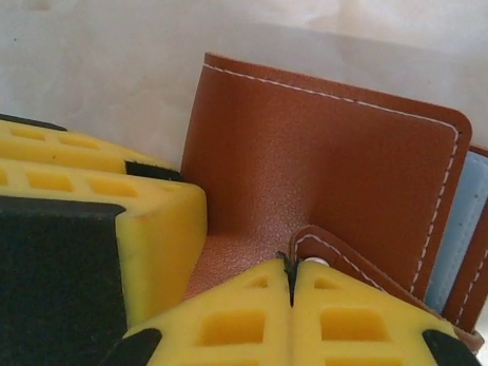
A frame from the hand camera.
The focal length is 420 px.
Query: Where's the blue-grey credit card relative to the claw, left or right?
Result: right
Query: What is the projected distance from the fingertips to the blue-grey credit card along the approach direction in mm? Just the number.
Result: 9
